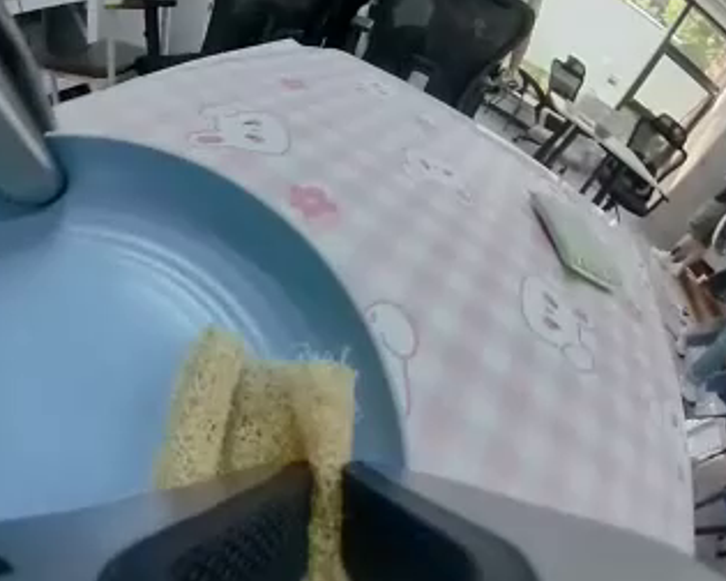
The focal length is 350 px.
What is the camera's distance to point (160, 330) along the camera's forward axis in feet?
0.410

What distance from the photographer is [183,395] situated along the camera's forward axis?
4.14 inches

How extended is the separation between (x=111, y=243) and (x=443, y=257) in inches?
7.92

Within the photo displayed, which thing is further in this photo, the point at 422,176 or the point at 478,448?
the point at 422,176

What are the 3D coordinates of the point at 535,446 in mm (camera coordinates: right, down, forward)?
(95, 84, 170)

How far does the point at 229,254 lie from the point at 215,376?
0.186 ft

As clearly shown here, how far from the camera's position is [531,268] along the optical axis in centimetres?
27.9

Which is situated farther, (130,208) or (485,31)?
(485,31)

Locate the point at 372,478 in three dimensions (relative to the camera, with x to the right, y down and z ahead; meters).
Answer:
(0.003, 0.053, 0.090)

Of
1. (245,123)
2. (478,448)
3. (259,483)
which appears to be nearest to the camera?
(259,483)

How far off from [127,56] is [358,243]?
53.27 inches

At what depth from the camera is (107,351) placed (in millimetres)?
113

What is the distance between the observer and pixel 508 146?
1.589 ft

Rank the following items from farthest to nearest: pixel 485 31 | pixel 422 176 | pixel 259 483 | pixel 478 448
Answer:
pixel 485 31 → pixel 422 176 → pixel 478 448 → pixel 259 483

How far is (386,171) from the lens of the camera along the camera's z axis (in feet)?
0.945

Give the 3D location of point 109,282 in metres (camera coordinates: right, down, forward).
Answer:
(-0.106, -0.004, 0.123)

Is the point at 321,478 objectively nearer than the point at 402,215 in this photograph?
Yes

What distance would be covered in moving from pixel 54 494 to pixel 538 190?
506 millimetres

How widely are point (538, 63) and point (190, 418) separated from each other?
458.6 cm

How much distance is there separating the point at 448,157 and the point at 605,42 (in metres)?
4.460

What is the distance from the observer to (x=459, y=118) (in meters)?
0.484

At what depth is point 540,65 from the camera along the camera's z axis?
129.99 inches

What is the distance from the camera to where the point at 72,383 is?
0.334 ft
